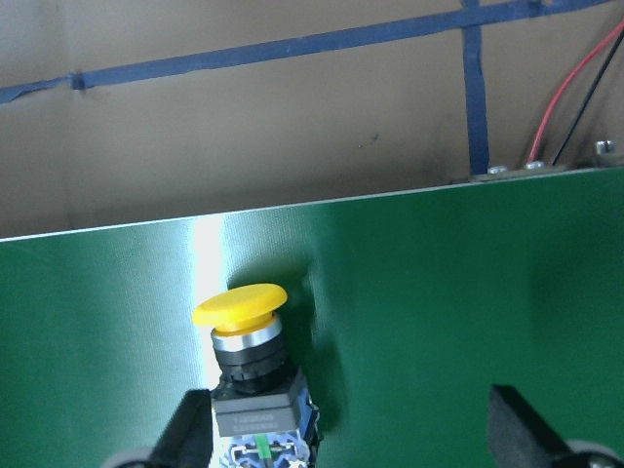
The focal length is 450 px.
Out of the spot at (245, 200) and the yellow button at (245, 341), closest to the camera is the yellow button at (245, 341).
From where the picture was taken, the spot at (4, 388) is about 9.2 inches away.
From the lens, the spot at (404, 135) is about 10.0 inches away.
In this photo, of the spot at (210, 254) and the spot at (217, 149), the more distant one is the spot at (217, 149).
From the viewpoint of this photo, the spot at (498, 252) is 7.3 inches away.
